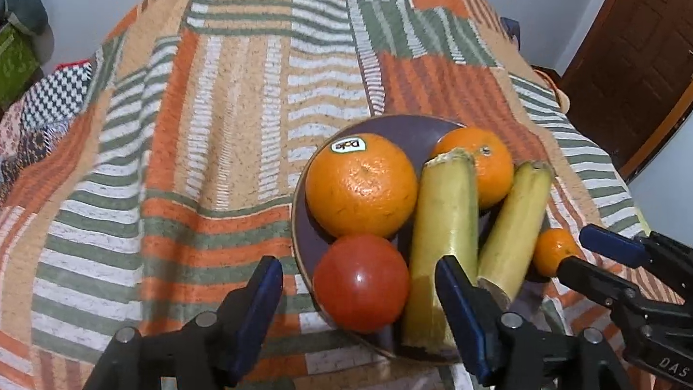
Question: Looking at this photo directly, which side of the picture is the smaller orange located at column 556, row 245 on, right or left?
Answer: Right.

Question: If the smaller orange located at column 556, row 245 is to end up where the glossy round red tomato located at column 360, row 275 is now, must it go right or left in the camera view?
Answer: Left.

